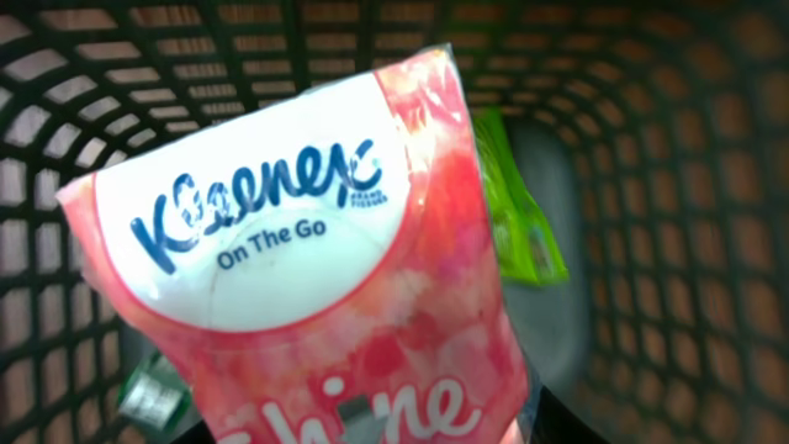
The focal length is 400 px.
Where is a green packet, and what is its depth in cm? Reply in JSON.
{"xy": [527, 248], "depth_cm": 32.0}
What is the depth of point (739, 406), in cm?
21.0
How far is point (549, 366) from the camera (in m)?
0.330
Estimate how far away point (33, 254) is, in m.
0.208
